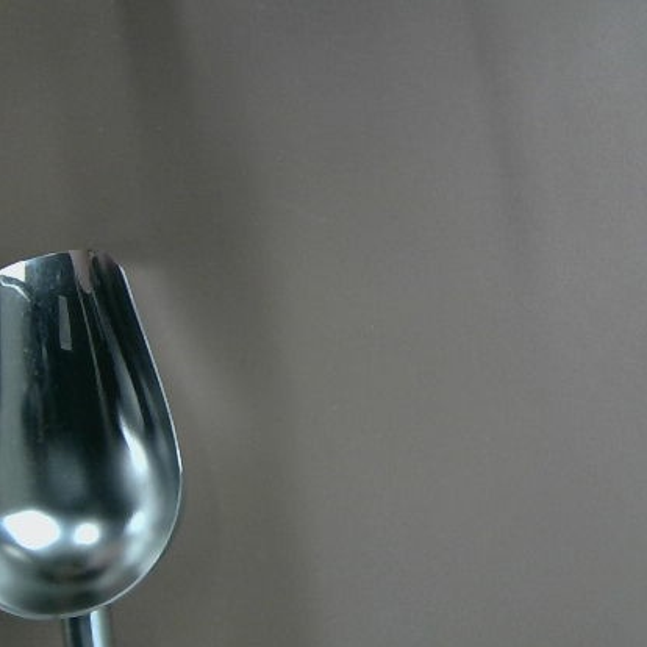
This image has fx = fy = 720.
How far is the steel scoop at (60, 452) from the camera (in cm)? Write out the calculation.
True span: about 14.8 cm
Edges: (60, 253), (60, 618)
Span in the image = 618 - 253 = 365 px
Distance = focal length * true span / span in the image = 720 * 14.8 / 365 = 29.2 cm
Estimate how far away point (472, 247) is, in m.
0.33
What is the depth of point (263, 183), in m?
0.32
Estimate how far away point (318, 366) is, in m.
0.33
